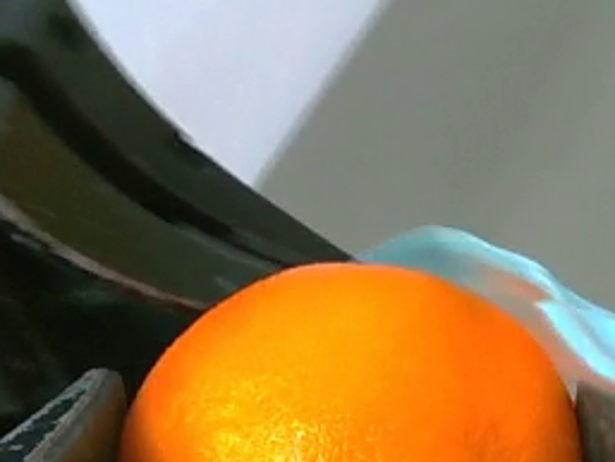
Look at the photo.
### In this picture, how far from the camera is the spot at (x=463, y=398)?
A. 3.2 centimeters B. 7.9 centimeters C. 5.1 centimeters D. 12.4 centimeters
D. 12.4 centimeters

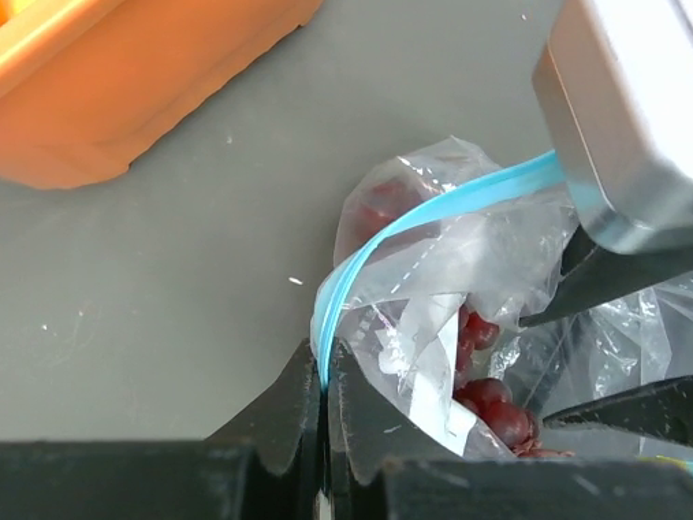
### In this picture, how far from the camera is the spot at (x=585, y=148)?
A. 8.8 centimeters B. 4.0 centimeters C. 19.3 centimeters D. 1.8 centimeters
A. 8.8 centimeters

